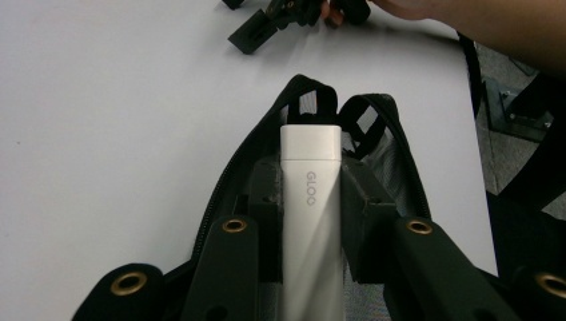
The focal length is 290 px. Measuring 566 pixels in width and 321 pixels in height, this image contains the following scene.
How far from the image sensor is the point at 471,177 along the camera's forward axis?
219mm

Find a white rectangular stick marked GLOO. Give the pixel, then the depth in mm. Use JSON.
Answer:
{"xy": [311, 199], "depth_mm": 96}

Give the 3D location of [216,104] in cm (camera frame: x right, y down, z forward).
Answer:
(-5.4, -4.6, 23.8)

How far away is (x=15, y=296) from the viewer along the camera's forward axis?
0.154 m

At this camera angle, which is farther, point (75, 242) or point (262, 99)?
point (262, 99)

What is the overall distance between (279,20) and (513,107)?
1.429 meters

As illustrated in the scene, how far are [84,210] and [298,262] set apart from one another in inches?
6.22

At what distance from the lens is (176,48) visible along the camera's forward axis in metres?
0.272

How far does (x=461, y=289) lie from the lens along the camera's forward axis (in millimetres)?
52

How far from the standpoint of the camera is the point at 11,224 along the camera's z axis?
17.4 centimetres

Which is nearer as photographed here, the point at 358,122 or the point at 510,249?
the point at 358,122

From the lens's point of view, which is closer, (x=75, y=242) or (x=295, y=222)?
(x=295, y=222)

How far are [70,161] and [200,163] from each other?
0.090 m

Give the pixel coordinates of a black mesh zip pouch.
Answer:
(383,145)

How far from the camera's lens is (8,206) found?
18.0cm

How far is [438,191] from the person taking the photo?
0.210 metres

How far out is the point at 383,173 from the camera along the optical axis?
0.587ft

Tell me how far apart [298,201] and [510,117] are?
5.030 ft

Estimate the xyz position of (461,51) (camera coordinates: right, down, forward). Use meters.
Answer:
(0.190, -0.117, 0.307)
